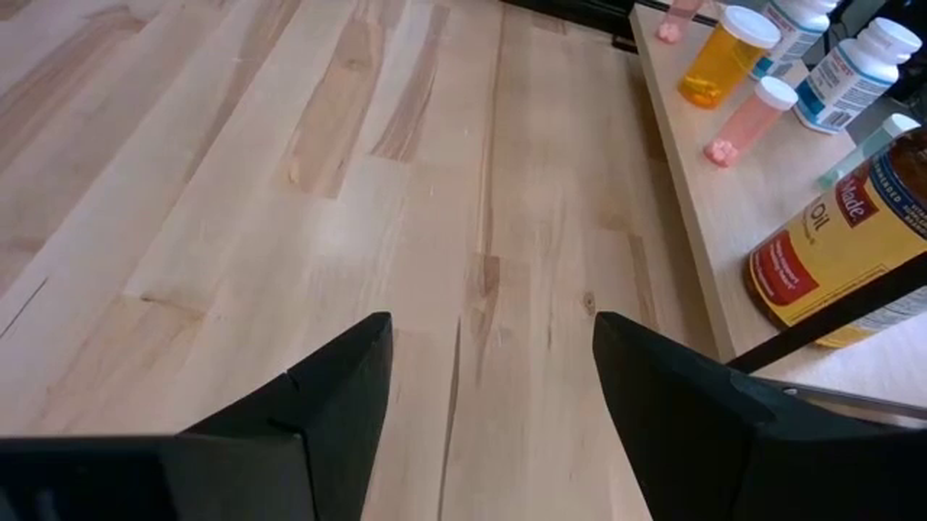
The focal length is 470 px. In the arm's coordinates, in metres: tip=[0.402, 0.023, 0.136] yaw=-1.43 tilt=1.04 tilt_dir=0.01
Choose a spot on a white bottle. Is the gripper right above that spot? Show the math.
White bottle: at (855, 74)
Going straight down, the gripper lands at: (418, 483)
Gap right in the image ≈ 0.318 m
Gap up in the image ≈ 0.295 m
Image right, in the arm's axes = (cos(yaw), sin(yaw)) = (cos(-1.43), sin(-1.43)) = (0.140, -0.990)
Image up, in the arm's axes = (-sin(yaw), cos(yaw)) = (0.990, 0.140)
Move = gap right · image right + gap up · image up = 0.318 · (0.140, -0.990) + 0.295 · (0.990, 0.140) = (0.337, -0.274) m
Target = tip + move = (0.402, 0.023) + (0.337, -0.274) = (0.739, -0.251) m
Length of the move = √(0.337² + (-0.274)²) = 0.434 m
Lined up (within 0.02 m)? 0.434 ≥ 0.02, so no
